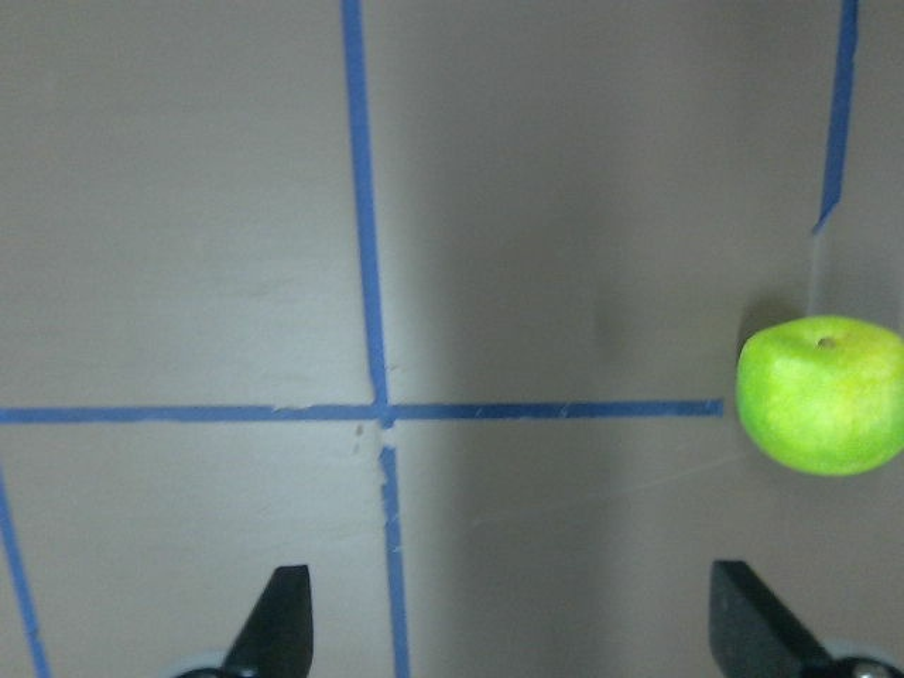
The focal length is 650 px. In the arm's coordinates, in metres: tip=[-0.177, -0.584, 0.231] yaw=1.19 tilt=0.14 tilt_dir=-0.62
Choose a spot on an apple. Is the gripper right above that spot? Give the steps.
Apple: at (821, 377)
Where the gripper would land: (492, 351)
Gap right in the image ≈ 0.151 m
Gap up in the image ≈ -0.001 m
Image right, in the arm's axes = (cos(yaw), sin(yaw)) = (cos(1.19), sin(1.19)) = (0.372, 0.928)
Image up, in the arm's axes = (-sin(yaw), cos(yaw)) = (-0.928, 0.372)
Move = gap right × image right + gap up × image up = 0.151 × (0.372, 0.928) + (-0.001) × (-0.928, 0.372) = (0.057, 0.140) m
New position = tip + move = (-0.177, -0.584) + (0.057, 0.140) = (-0.120, -0.444) m
Length of the move = √(0.057² + 0.140²) = 0.151 m
Lined up (within 0.02 m)? 0.151 ≥ 0.02, so no
